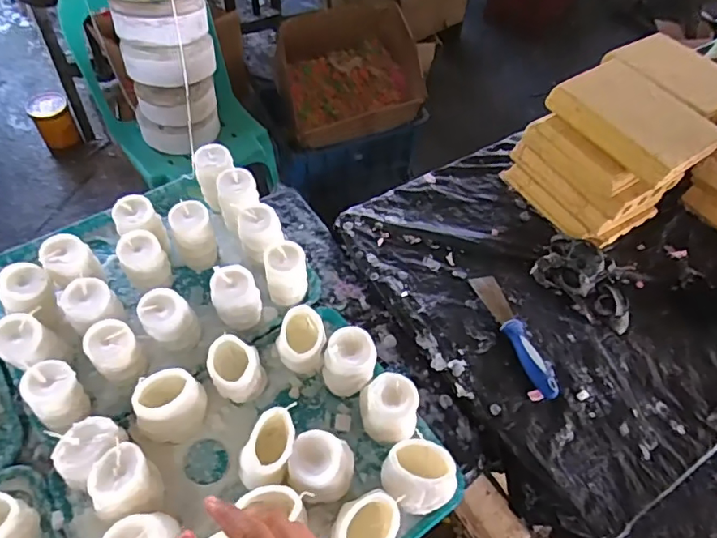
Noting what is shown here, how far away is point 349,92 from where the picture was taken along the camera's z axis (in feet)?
5.92

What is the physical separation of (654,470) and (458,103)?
1873 millimetres

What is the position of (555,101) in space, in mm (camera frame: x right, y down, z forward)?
(296, -252, 816)

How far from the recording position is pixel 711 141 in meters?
0.76

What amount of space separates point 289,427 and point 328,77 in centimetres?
139.9

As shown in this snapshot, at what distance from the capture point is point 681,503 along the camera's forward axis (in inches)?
53.86

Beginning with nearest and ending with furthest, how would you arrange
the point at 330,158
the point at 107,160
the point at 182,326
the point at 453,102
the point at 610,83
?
the point at 182,326 < the point at 610,83 < the point at 330,158 < the point at 107,160 < the point at 453,102

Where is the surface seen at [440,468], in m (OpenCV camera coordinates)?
(0.095, 0.231, 0.625)

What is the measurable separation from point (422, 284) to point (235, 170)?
341mm

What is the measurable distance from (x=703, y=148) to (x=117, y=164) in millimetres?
1771

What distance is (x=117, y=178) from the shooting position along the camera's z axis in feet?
6.13

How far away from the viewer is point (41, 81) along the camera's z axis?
7.060ft

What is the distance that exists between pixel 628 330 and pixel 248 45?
6.564 ft

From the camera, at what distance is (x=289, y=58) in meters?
1.69

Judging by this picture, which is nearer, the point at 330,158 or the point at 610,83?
the point at 610,83

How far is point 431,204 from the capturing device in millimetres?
933

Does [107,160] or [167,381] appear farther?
[107,160]

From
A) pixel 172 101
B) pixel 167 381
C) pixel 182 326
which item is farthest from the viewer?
pixel 172 101

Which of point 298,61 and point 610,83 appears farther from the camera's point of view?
point 298,61

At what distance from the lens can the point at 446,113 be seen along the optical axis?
2314 millimetres

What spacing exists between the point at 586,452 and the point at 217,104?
1.25m

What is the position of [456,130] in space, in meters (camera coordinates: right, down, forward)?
(0.413, -0.588, 2.292)

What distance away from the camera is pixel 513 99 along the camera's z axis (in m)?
2.23
